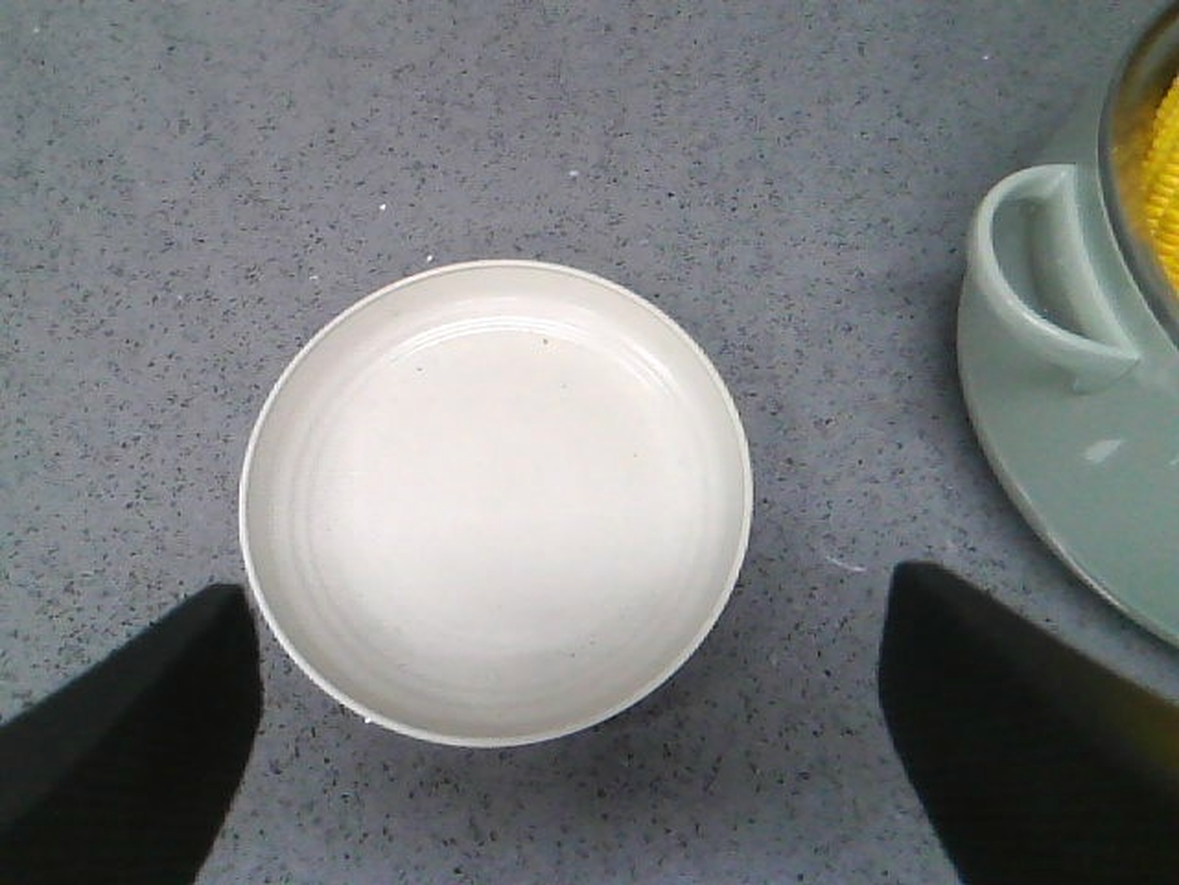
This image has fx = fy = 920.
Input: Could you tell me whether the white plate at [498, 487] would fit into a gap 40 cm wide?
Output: yes
